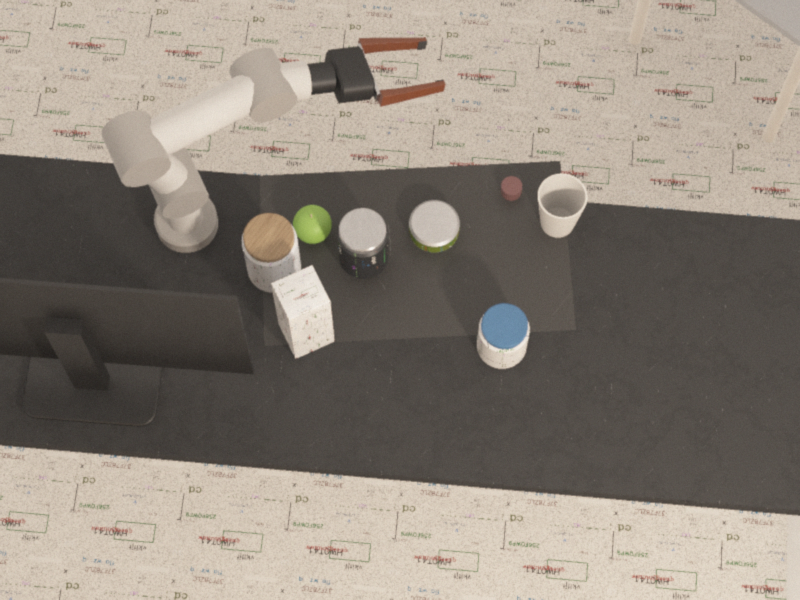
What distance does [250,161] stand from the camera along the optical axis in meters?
4.06

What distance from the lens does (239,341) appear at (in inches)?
108.95

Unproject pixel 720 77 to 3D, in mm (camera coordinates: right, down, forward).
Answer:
(730, -507, 4134)

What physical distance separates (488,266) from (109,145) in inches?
27.15

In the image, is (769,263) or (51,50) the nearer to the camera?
(769,263)

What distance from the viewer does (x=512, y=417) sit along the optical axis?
9.729 feet

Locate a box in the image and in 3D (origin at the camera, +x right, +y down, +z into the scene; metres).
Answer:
(303, 311), at (-0.150, 0.018, 2.831)

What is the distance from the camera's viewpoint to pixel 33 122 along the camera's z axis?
4.10 metres

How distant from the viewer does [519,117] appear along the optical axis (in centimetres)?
409.9

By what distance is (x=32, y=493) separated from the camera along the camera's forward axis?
379.2 cm

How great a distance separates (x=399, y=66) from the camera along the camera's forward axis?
163.22 inches

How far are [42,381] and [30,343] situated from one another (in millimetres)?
135

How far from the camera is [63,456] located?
3.82 meters

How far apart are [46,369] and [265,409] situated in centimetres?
36.7

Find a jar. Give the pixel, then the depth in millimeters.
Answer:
[503, 335], 2905 millimeters

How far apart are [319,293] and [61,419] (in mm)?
486

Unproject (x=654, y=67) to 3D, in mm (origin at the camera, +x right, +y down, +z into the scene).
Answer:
(581, -531, 4144)

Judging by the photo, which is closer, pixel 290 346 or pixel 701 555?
pixel 290 346

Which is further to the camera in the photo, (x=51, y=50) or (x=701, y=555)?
(x=51, y=50)
